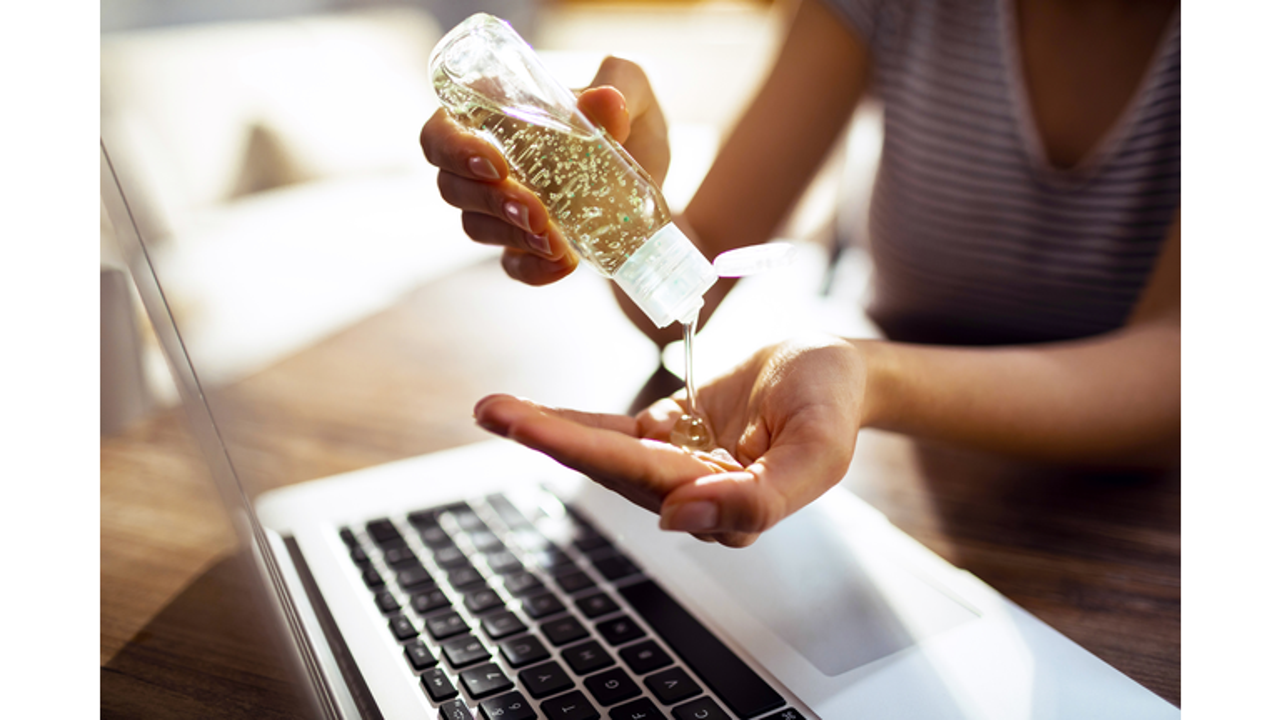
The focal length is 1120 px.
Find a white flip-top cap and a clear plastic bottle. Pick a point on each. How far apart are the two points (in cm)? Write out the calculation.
White flip-top cap: pixel (668, 277), depth ≈ 36.4 cm
Clear plastic bottle: pixel (571, 167), depth ≈ 37.4 cm
Offset in the image plane ≈ 4.9 cm
Depth offset = 37.4 − 36.4 = 1.0 cm
Total distance = √(offset in the image plane² + depth offset²) = √(4.9² + 1.0²) = 5.0 cm
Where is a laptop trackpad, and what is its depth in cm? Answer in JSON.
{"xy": [829, 594], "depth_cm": 37.2}
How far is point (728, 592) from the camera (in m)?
0.369
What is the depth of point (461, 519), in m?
0.412
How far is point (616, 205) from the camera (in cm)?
37.4
